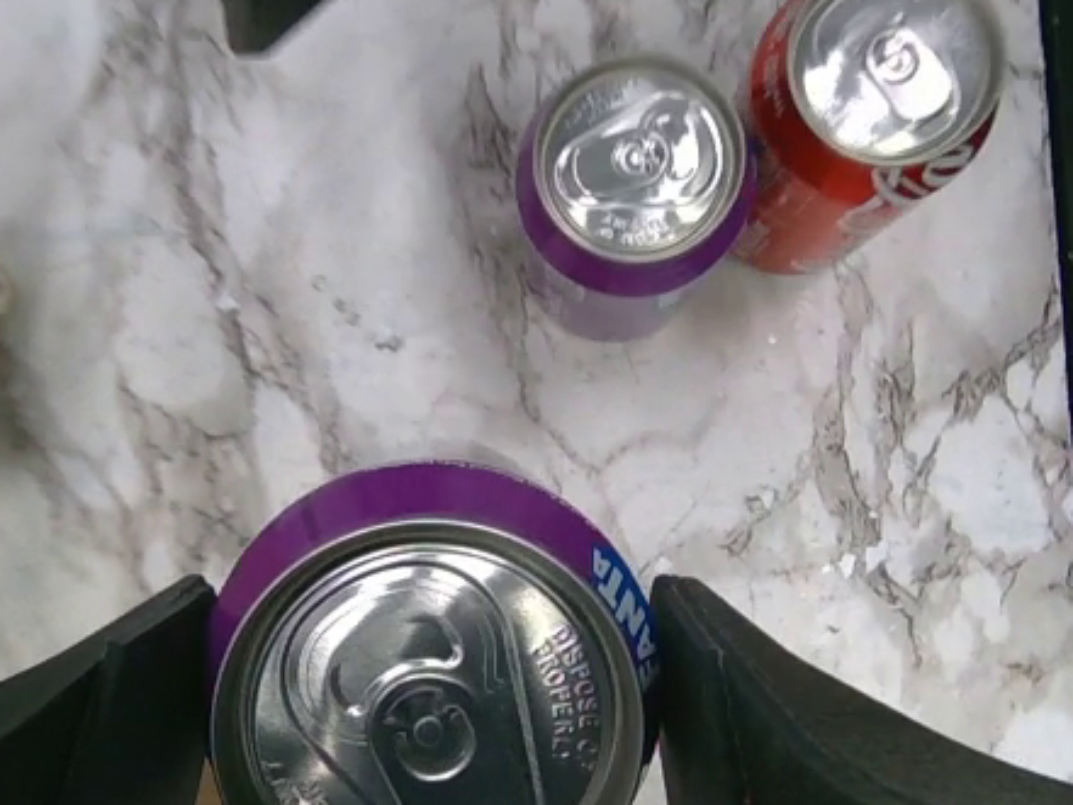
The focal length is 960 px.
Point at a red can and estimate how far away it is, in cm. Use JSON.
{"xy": [877, 69], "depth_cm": 23.7}
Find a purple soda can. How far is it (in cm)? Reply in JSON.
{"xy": [633, 159], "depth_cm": 24.3}
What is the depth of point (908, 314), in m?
0.35
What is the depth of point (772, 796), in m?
0.08
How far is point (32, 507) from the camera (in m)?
0.37
